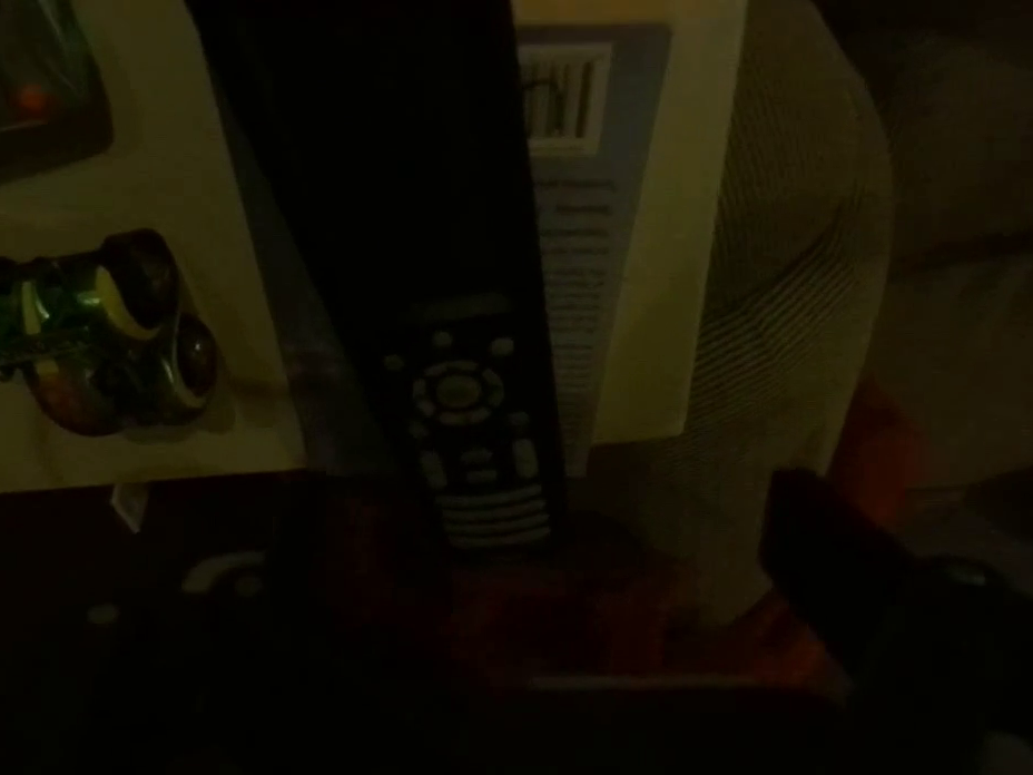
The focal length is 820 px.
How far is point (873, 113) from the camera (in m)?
0.566
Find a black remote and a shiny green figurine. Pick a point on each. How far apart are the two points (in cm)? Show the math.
Black remote: at (453, 335), depth ≈ 21.3 cm
Shiny green figurine: at (86, 335), depth ≈ 23.7 cm
Offset in the image plane ≈ 10.5 cm
Depth offset = 23.7 - 21.3 = 2.4 cm
Straight-line distance = sqrt(offset in the image plane^2 + depth offset^2) = sqrt(10.5^2 + 2.4^2) = 10.8 cm
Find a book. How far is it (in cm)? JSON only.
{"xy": [603, 235], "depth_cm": 22.0}
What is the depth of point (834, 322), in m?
0.479
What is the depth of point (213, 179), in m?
0.248
